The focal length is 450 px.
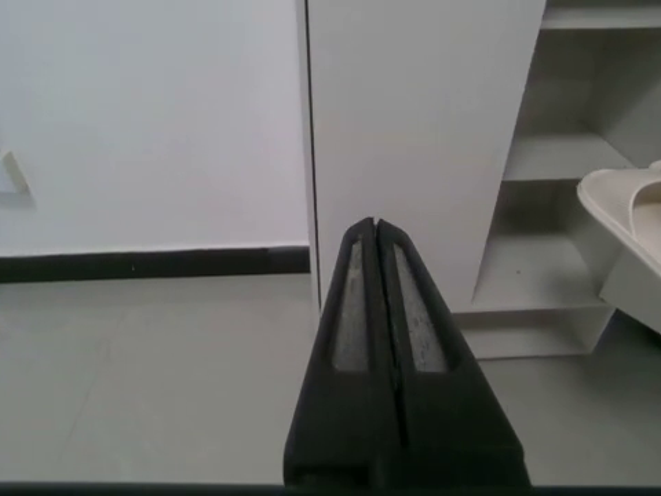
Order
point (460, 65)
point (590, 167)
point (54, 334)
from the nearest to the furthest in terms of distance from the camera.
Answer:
point (460, 65)
point (590, 167)
point (54, 334)

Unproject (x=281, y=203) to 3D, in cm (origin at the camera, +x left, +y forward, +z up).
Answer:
(9.2, 83.6, 8.2)

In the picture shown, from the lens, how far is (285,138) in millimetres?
764

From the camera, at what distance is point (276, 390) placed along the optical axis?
74.6 centimetres

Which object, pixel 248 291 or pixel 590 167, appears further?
pixel 248 291

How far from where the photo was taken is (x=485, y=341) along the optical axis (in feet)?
2.637

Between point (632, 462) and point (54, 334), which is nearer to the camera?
point (632, 462)

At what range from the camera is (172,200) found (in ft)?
2.708

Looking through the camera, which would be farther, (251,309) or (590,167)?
(251,309)

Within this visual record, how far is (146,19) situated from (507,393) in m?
0.820

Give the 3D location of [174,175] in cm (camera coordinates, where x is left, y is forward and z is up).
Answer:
(27.8, 79.8, 12.8)

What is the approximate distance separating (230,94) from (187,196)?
8.18 inches

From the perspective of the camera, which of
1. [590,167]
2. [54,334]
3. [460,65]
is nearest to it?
[460,65]

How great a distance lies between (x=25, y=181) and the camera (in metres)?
0.793

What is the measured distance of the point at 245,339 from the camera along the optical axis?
82.3 centimetres

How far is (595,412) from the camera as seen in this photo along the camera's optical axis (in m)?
0.728

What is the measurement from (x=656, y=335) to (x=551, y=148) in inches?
18.54

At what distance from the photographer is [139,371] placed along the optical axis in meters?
0.771

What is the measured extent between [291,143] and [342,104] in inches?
11.87

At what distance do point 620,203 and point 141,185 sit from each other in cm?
73.0

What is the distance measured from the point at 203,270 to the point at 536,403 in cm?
66.2

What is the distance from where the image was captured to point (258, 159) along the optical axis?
0.784 m

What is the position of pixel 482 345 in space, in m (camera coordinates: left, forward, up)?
(-0.273, 0.799, -0.176)
